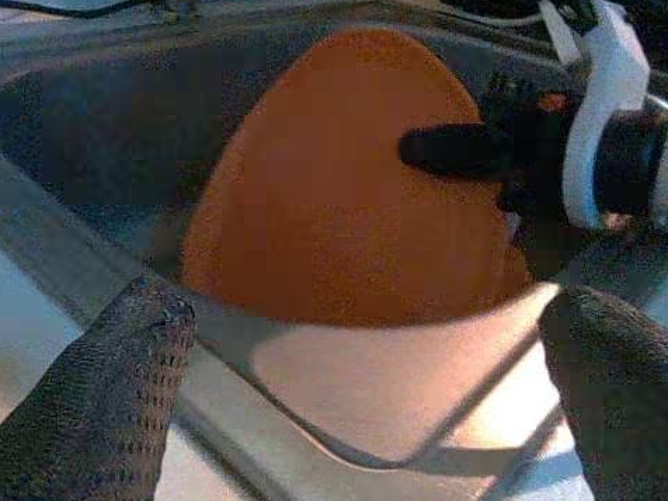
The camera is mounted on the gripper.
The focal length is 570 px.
From the lens, the surface at x=637, y=458 is about 7 cm away.
Between the surface at x=251, y=13 and the surface at x=254, y=362, the greater distance from the camera belongs to the surface at x=251, y=13.
The depth of the surface at x=604, y=173 is 25 cm.
Of the surface at x=458, y=236 and the surface at x=406, y=411, the more remote from the camera is the surface at x=458, y=236.
